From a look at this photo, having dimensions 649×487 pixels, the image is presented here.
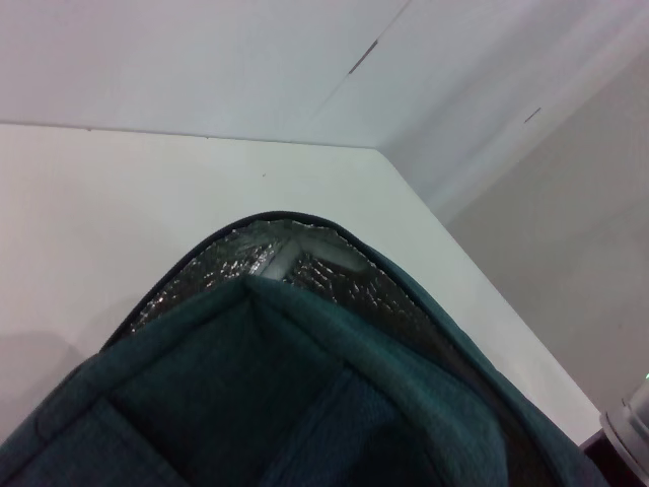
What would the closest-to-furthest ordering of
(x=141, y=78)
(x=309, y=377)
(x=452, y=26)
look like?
1. (x=309, y=377)
2. (x=141, y=78)
3. (x=452, y=26)

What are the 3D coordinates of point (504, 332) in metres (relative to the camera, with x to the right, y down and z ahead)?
(0.228, 0.105, 0.757)

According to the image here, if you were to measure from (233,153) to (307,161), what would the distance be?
128 millimetres

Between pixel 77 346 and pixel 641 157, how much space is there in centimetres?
137.7

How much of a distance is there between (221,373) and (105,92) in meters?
0.359

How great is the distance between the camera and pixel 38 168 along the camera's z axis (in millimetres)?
398

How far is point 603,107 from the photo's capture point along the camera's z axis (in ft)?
4.645

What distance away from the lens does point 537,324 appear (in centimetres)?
148.8

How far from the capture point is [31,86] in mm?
392

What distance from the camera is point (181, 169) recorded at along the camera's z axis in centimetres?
50.9

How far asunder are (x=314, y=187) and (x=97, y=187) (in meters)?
0.281

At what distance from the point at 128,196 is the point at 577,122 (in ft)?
4.154

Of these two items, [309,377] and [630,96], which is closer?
[309,377]

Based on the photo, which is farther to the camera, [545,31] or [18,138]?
[545,31]

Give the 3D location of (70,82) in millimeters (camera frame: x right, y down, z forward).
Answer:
(-162, -107, 409)

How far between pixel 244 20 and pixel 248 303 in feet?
1.222

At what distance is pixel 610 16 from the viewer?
0.997 metres

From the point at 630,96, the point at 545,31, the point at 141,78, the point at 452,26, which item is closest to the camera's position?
the point at 141,78

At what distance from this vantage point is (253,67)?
0.515 m

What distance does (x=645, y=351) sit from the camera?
137.2 cm

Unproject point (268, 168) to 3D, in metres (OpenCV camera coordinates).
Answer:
(-0.049, -0.077, 0.616)

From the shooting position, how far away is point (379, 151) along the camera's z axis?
2.862 feet

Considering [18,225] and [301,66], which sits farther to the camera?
[301,66]
